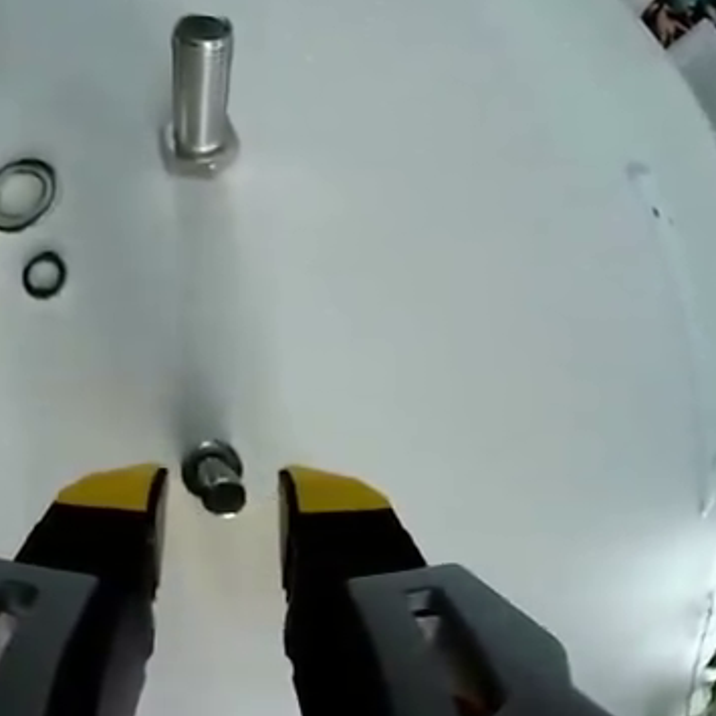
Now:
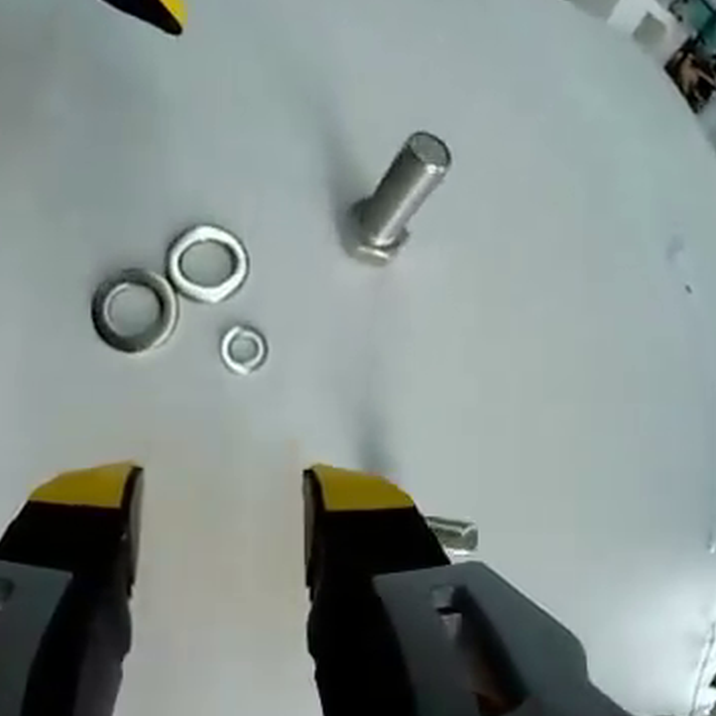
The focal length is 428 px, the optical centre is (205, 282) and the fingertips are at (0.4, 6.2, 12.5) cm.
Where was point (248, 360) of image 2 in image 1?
[47, 285]
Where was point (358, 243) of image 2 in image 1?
[174, 154]
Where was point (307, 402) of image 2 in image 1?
[108, 329]
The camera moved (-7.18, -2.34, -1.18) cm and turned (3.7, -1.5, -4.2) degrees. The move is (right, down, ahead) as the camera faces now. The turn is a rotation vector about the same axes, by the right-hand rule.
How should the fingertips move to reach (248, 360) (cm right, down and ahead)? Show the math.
Same point in image 1: (47, 285)
Lens distortion: small
Without the rotation = (47, 285) rotated by (-3.7, 1.5, 4.2) degrees = (59, 301)
Disparity in x = 59 - 248 = -189 px
Pixels from centre = 59 - 205 = -146 px
Depth = (focal length · move right - pixels from centre · move ahead) / disparity = (428 · (-7.18) - (-146) · (-1.18)) / (-189) = (-3073.04 - 172.28) / (-189) = -3245.32 / (-189) = 17.2 cm
Right of the camera = (x - centre x) · depth / focal length = (248 - 205) · 17.2 / 428 = 1.7 cm
Down from the camera = (y - centre y) · depth / focal length = (360 - 282) · 17.2 / 428 = 3.1 cm
Offset = (right, down, depth) - fingertips = (1.7, 3.1, 17.2) - (0.4, 6.2, 12.5) = (1.3, -3.1, 4.7) cm
If I closed now, would that point be between the fingertips? no
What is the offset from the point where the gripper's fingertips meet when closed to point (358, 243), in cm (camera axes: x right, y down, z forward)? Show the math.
Same point in image 1: (174, 154)
Lens distortion: small
Without the rotation = (174, 154) rotated by (-3.7, 1.5, 4.2) degrees = (194, 182)
Disparity in x = 194 - 358 = -164 px
Pixels from centre = 194 - 205 = -11 px
Depth = (focal length · move right - pixels from centre · move ahead) / disparity = (428 · (-7.18) - (-11) · (-1.18)) / (-164) = (-3073.04 - 12.98) / (-164) = -3086.02 / (-164) = 18.8 cm
Right of the camera ≈ 7.0 cm
Down from the camera ≈ -1.8 cm
Offset = (right, down, depth) - fingertips = (7.0, -1.8, 18.8) - (0.4, 6.2, 12.5) = (6.6, -8.0, 6.3) cm
If I closed now, would that point be between the fingertips? no
